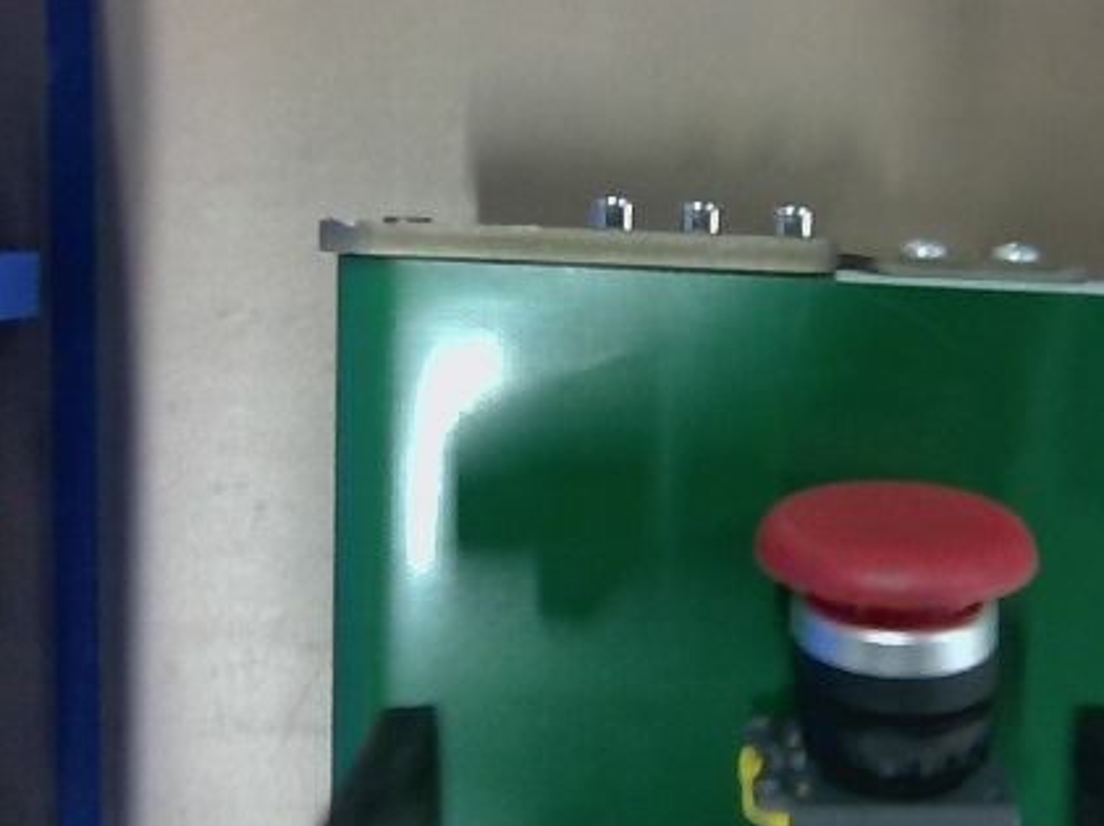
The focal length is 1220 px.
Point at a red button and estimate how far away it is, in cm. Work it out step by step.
Pixel: (887, 554)
Edges: (759, 554), (1037, 554)
Size in pixels = 1037 − 759 = 278 px
Real size ≈ 4.3 cm
Distance from the camera = focal length × real size ÷ size in pixels = 1220 × 4.3 ÷ 278 = 18.9 cm
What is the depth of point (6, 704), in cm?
27.1
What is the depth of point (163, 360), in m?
0.263
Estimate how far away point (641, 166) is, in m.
0.257
